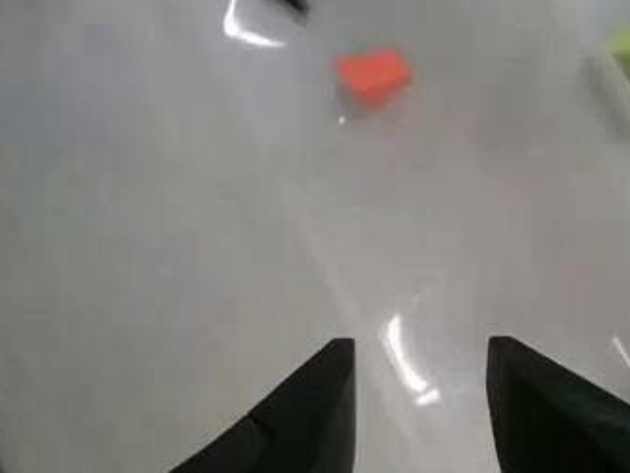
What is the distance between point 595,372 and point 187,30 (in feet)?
1.305

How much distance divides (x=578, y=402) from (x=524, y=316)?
0.342 m

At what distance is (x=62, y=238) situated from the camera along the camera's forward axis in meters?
0.513

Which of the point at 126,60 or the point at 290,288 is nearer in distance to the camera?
the point at 290,288

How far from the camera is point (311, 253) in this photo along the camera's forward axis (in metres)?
0.449

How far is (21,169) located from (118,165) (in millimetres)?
91

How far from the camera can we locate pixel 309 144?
0.459m

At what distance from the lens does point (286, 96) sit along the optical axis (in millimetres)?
469

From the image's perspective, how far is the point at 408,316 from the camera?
0.422 metres

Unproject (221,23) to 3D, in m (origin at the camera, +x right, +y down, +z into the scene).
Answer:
(-0.071, -0.165, 0.494)

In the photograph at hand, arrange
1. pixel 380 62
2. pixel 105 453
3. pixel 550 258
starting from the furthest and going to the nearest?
pixel 105 453 > pixel 380 62 > pixel 550 258

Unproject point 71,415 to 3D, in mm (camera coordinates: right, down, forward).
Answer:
(-189, 141, 491)

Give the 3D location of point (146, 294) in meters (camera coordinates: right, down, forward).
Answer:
(-0.128, 0.045, 0.484)

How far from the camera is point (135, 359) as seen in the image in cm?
48.0

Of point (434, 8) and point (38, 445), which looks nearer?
point (434, 8)

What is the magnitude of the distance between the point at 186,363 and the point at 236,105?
0.200 metres

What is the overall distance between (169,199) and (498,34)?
0.274 metres

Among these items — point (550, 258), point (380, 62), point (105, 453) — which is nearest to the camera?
point (550, 258)

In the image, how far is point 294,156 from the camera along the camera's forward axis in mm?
462

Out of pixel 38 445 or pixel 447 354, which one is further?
pixel 38 445

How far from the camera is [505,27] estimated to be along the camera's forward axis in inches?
16.78

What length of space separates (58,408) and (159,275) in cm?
13.4

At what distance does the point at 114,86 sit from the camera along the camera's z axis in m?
0.516
